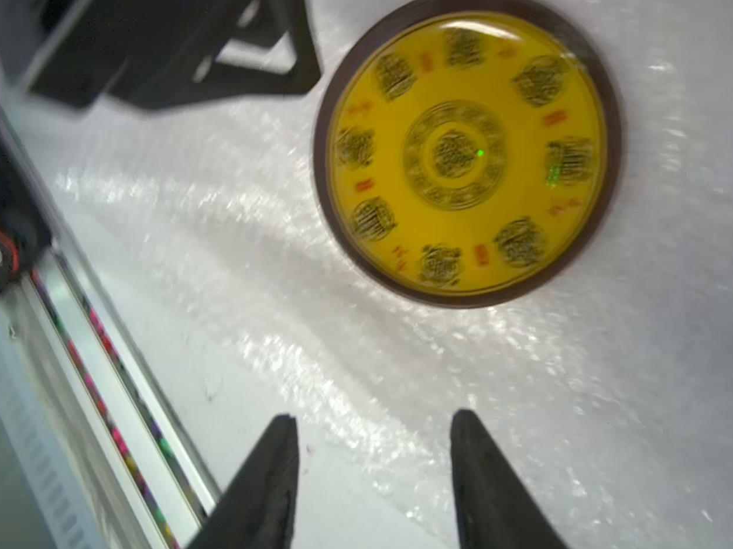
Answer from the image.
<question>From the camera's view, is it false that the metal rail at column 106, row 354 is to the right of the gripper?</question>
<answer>Yes</answer>
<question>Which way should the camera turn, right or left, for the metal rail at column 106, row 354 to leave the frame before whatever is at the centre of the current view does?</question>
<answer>Right</answer>
